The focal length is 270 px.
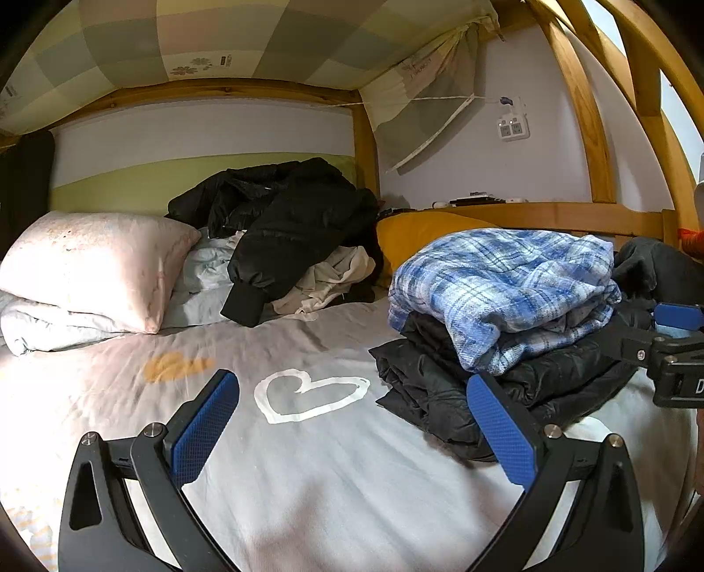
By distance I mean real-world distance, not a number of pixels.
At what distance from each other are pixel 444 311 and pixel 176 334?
1.828 ft

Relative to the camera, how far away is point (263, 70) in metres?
0.73

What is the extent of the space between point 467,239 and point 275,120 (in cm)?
111.4

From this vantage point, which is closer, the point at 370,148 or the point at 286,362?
the point at 286,362

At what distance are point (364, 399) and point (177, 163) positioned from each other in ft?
3.56

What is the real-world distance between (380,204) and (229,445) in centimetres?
119.3

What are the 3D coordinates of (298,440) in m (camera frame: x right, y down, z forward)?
(-0.045, 0.131, 0.216)

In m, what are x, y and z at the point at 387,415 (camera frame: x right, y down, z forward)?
(0.038, 0.117, 0.243)

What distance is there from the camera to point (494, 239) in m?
0.26

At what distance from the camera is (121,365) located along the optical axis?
354 millimetres

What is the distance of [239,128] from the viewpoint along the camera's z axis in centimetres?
91.9

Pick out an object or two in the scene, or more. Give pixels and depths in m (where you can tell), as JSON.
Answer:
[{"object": "pink pillow", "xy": [92, 268]}, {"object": "folded black puffer jacket", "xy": [445, 387], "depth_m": 0.167}, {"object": "grey bed sheet", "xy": [307, 461], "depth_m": 0.189}, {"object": "unfolded black jacket", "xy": [286, 219], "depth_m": 0.671}, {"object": "white heart", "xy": [304, 394], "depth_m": 0.294}, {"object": "folded blue plaid shirt", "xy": [505, 286], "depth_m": 0.174}]

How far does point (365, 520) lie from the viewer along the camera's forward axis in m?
0.13

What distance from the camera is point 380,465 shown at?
179mm

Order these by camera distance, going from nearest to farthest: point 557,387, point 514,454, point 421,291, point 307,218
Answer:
1. point 514,454
2. point 557,387
3. point 421,291
4. point 307,218

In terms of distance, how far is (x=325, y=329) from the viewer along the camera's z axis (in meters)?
0.51

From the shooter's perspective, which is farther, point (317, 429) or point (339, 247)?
point (339, 247)

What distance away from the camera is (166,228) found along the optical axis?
63.2 centimetres
